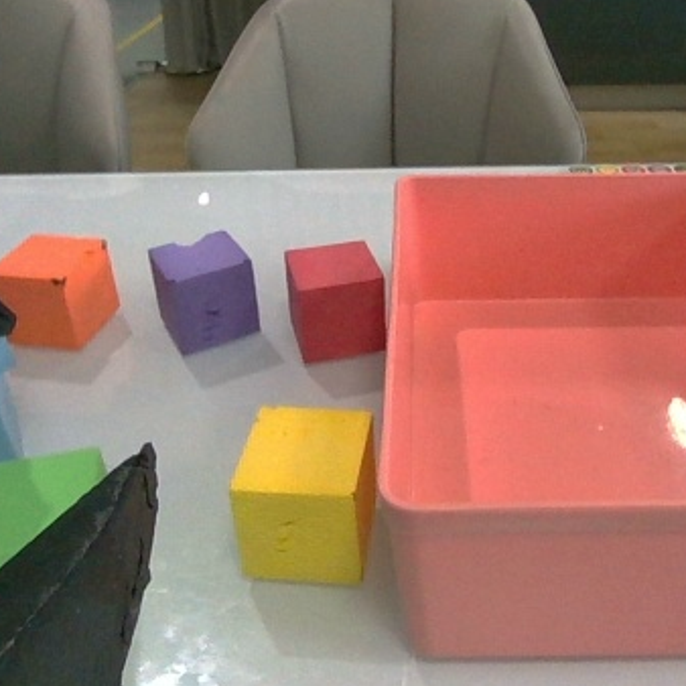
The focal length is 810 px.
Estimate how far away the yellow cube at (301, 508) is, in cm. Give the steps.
True span ≈ 8.4 cm
Opposite edges: (297, 579), (307, 409)
Span in pixels = sqrt((307 - 297)^2 + (579 - 409)^2) = 170 px
Distance from the camera = focal length * true span / span in pixels = 810 * 8.4 / 170 = 40.0 cm
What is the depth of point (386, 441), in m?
0.33
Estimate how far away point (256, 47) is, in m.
1.01
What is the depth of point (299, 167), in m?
1.07
